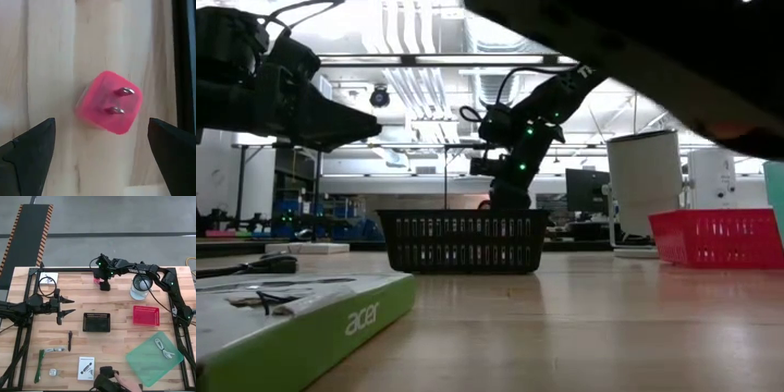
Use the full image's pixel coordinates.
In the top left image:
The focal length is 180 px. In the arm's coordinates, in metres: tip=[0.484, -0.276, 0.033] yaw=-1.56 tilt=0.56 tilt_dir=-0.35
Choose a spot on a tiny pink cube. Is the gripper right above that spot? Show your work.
Tiny pink cube: pixel (107, 103)
Going straight down, the gripper lands at: (106, 126)
Gap right in the picture ≈ 0.000 m
Gap up in the picture ≈ 0.014 m
Picture right, in the arm's axes = (cos(yaw), sin(yaw)) = (cos(-1.56), sin(-1.56)) = (0.011, -1.000)
Picture up, in the arm's axes = (-sin(yaw), cos(yaw)) = (1.000, 0.011)
Move = gap right × picture right + gap up × picture up = 0.000 × (0.011, -1.000) + 0.014 × (1.000, 0.011) = (0.014, 0.000) m
New position = tip + move = (0.484, -0.276) + (0.014, 0.000) = (0.498, -0.276) m
Length of the move = √(0.014² + 0.000²) = 0.014 m
Lined up (within 0.02 m)? 0.014 < 0.02, so yes
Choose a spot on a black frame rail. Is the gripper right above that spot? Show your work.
Black frame rail: pixel (185, 65)
Going straight down, the gripper lands at: (106, 126)
Gap right in the picture ≈ 0.083 m
Gap up in the picture ≈ 0.053 m
Picture right, in the arm's axes = (cos(yaw), sin(yaw)) = (cos(-1.56), sin(-1.56)) = (0.011, -1.000)
Picture up, in the arm's axes = (-sin(yaw), cos(yaw)) = (1.000, 0.011)
Move = gap right × picture right + gap up × picture up = 0.083 × (0.011, -1.000) + 0.053 × (1.000, 0.011) = (0.054, -0.082) m
New position = tip + move = (0.484, -0.276) + (0.054, -0.082) = (0.538, -0.358) m
Length of the move = √(0.054² + (-0.082)²) = 0.098 m
Lined up (within 0.02 m)? 0.098 ≥ 0.02, so no
